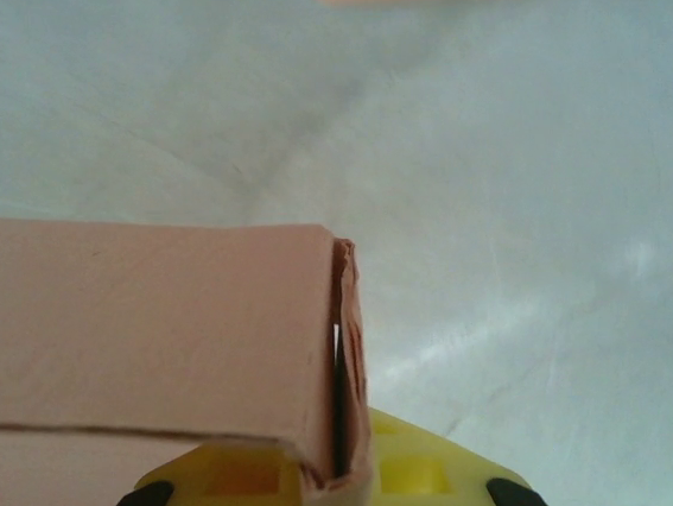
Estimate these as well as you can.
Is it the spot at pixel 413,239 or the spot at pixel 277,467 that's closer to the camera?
The spot at pixel 277,467
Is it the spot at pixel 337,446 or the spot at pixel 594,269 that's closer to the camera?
The spot at pixel 337,446
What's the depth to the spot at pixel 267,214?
16.2 centimeters
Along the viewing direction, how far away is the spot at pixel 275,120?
15.2 centimeters
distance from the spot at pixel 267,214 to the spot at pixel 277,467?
10.5 centimeters
